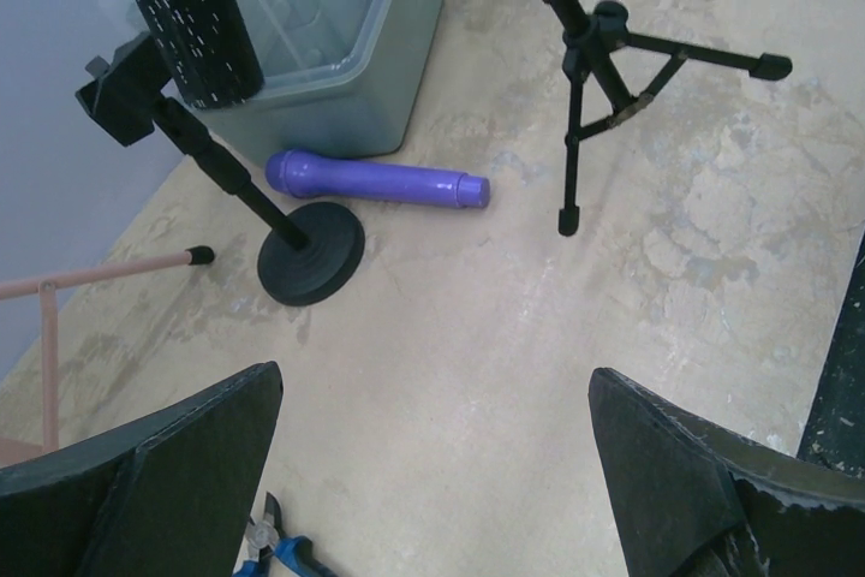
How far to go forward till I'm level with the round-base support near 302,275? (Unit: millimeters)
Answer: 243
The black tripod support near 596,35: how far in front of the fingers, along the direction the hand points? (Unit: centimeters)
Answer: 22.5
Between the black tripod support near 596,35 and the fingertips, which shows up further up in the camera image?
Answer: The black tripod support near 596,35
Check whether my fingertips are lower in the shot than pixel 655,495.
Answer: No
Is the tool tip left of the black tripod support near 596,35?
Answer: Yes
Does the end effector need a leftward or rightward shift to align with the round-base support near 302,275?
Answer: left
